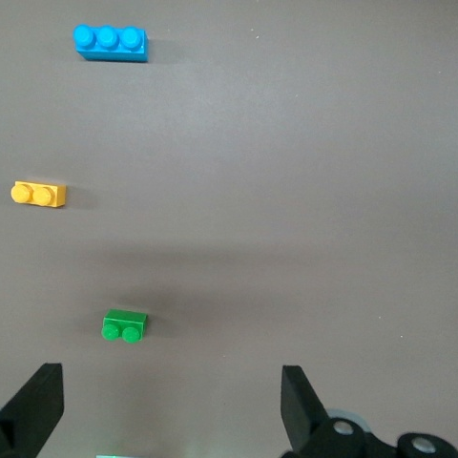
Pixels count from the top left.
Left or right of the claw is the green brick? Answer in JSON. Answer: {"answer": "left"}
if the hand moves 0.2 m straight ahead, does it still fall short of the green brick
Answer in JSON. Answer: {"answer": true}
